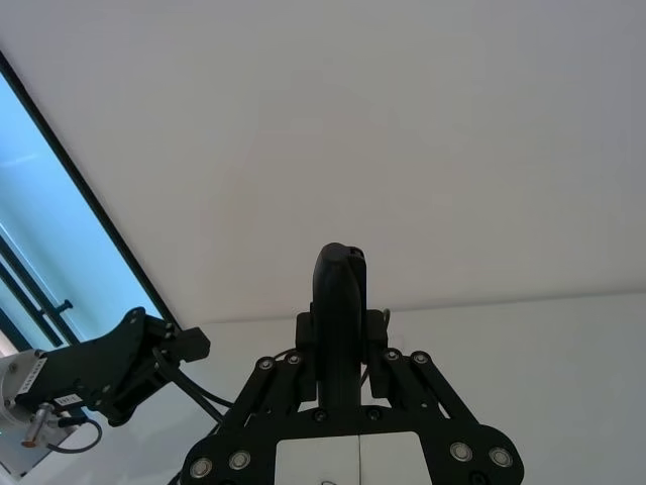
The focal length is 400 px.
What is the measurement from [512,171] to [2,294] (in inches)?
78.95

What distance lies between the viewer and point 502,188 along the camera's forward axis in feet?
1.582

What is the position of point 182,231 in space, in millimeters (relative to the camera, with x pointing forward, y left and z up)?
(724, 261, 20)

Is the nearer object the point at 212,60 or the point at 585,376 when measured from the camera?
the point at 585,376

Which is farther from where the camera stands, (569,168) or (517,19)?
(569,168)

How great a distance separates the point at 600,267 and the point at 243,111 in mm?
505

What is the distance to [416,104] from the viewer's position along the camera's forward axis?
46.2 centimetres

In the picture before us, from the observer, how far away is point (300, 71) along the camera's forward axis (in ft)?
1.608

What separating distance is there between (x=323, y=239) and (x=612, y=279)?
15.14 inches

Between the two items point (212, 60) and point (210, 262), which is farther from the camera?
point (210, 262)

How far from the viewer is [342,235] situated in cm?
60.1

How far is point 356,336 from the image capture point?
0.153 metres

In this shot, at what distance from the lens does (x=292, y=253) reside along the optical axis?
0.644m

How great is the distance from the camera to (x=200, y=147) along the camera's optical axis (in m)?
0.610

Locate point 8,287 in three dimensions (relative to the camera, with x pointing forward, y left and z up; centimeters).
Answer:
(164.3, 132.4, -18.8)

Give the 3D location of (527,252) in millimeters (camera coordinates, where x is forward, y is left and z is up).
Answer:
(510, -261, -12)

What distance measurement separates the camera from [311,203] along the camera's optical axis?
1.907ft

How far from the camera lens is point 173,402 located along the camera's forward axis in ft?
1.905

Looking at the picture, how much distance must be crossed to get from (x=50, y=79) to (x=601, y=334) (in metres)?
0.879

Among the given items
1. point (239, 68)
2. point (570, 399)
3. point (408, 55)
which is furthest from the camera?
point (239, 68)

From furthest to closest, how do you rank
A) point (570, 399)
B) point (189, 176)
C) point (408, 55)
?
point (189, 176) → point (408, 55) → point (570, 399)

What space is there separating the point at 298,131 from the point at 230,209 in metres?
0.191

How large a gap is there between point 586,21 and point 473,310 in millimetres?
348
